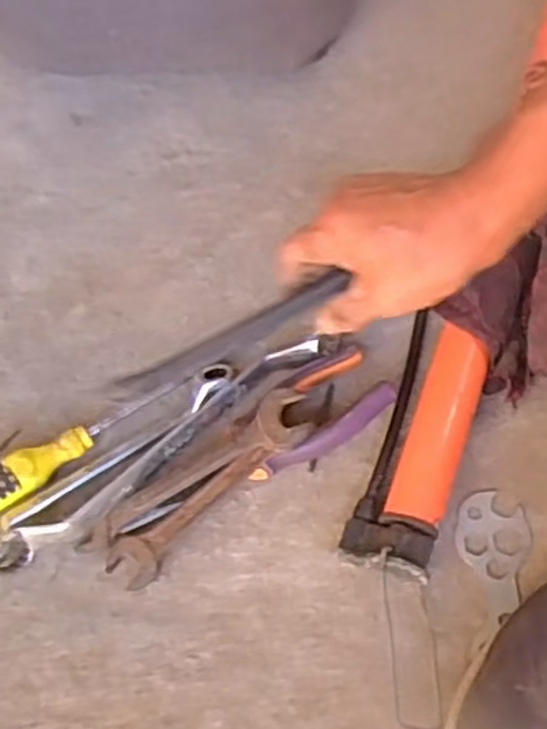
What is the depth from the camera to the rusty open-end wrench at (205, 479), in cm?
48.9
